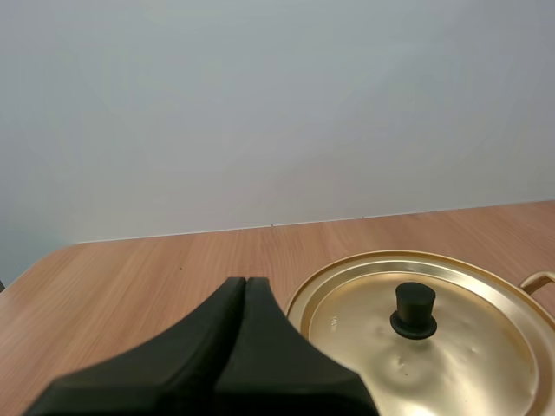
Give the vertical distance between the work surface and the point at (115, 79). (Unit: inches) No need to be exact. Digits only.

9

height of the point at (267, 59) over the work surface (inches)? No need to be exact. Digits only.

9

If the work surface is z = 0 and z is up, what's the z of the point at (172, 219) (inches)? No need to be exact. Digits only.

1

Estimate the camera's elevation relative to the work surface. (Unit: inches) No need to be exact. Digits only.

9

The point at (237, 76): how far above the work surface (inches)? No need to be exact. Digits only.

8

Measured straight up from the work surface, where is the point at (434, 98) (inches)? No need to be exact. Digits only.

7

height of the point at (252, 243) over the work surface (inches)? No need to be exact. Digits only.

0

